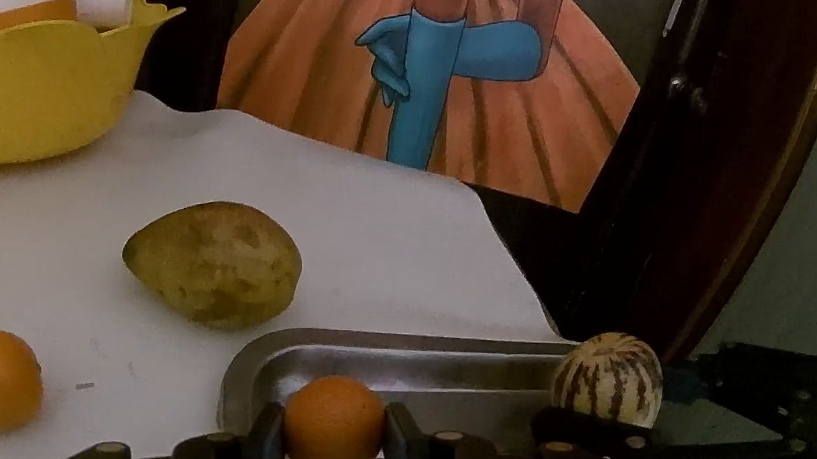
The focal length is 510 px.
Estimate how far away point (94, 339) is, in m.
0.188
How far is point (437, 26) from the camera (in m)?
0.575
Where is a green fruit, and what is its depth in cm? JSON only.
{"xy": [221, 265], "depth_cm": 18.7}
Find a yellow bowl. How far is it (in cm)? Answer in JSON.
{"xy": [36, 90], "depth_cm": 22.7}
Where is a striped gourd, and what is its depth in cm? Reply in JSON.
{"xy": [610, 375], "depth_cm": 17.1}
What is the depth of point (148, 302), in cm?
21.5
